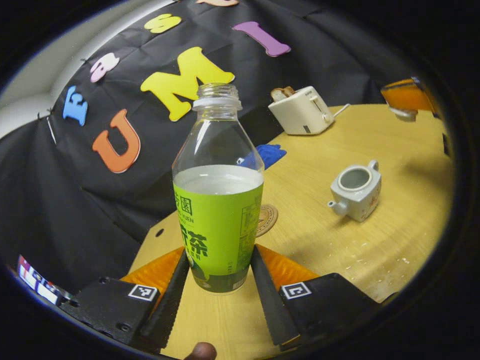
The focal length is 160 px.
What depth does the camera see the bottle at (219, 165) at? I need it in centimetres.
The depth is 8.5 centimetres.
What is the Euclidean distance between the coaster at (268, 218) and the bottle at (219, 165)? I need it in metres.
Looks like 0.241 metres.
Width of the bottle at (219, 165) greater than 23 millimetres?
Yes.
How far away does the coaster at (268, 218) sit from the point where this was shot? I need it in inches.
About 11.3 inches from the camera.
